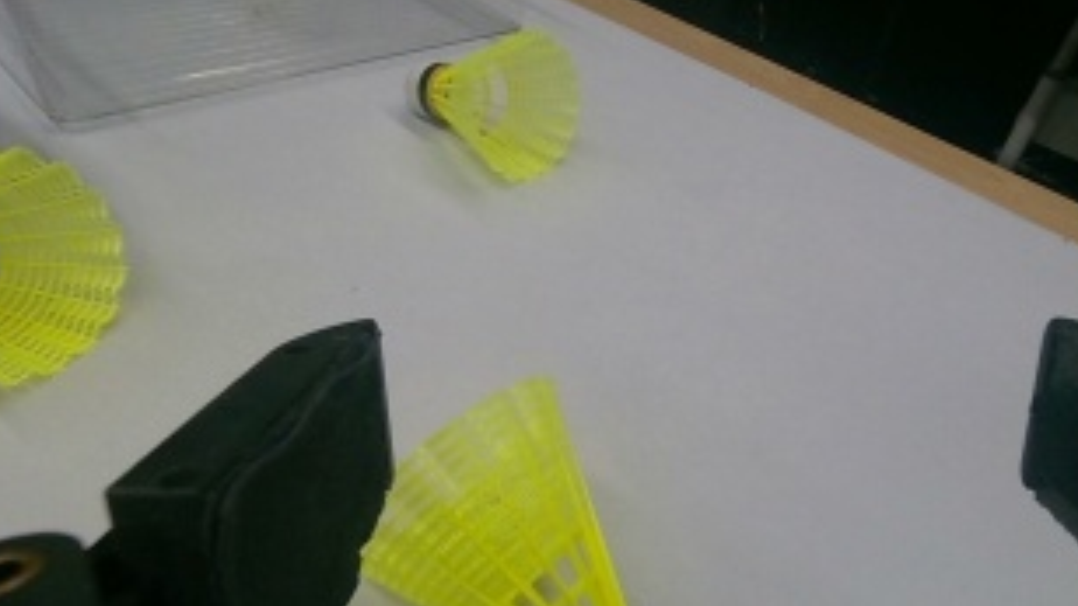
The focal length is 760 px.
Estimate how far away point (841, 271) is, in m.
0.336
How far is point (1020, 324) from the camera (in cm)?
33.0
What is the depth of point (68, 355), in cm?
22.7
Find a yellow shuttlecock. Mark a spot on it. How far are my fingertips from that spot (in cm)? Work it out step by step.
Where the fingertips would meet: at (699, 349), depth ≈ 11.2 cm
Yellow shuttlecock: at (8, 232), depth ≈ 22.7 cm
Ahead = object depth − fingertip depth = 22.7 − 11.2 = 11.5 cm
Right of the fingertips ≈ -19.8 cm
Down from the fingertips ≈ -2.8 cm
Distance = √(ahead² + right² + down²) = √(11.5² + (-19.8)² + (-2.8)²) = 23.1 cm
